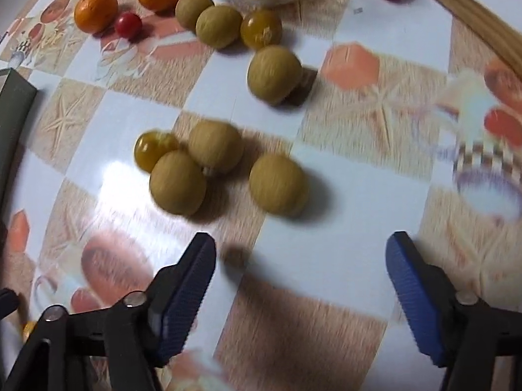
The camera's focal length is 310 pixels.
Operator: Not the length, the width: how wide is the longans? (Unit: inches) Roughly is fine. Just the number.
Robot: 1
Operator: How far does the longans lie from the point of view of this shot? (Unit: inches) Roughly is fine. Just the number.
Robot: 4
